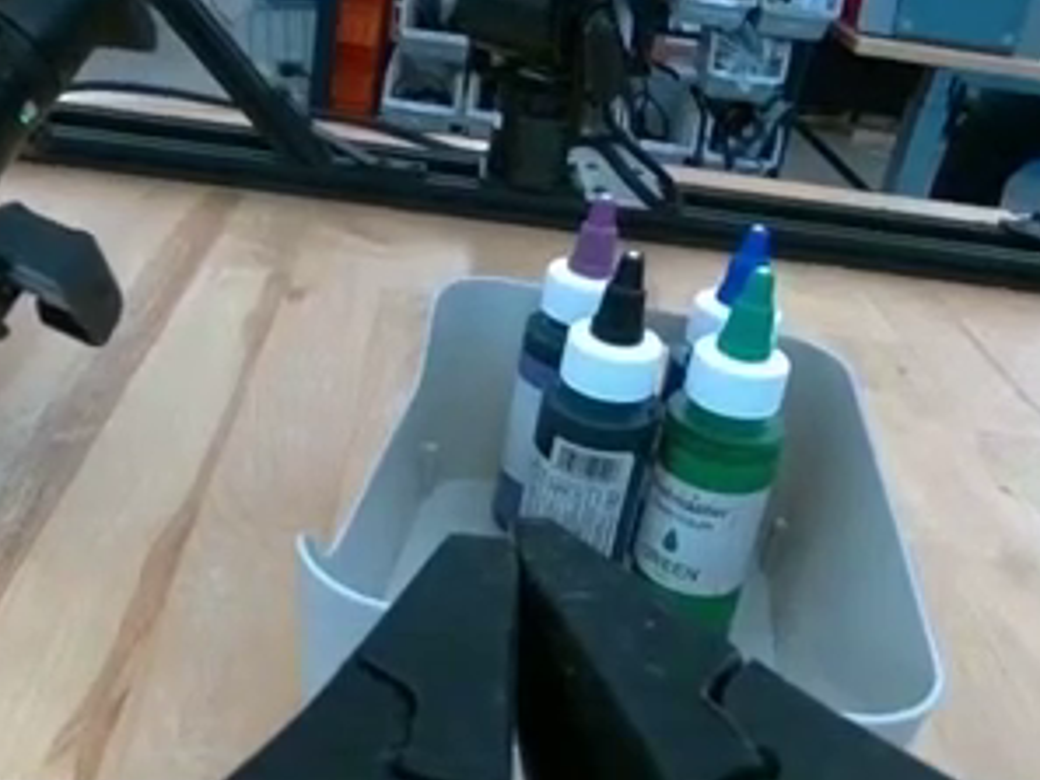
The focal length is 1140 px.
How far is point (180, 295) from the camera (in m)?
0.553
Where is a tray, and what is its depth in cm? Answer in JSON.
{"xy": [831, 624], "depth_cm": 32.5}
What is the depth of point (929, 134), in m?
2.448
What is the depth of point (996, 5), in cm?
207.3
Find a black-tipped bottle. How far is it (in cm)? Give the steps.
Location: (607, 410)
Endpoints: (556, 390), (659, 412)
Span in the image = √((659 - 556)² + (412 - 390)²) = 105 px
Actual span ≈ 3.1 cm
Distance = focal length · actual span / span in the image = 1140 · 3.1 / 105 = 33.7 cm
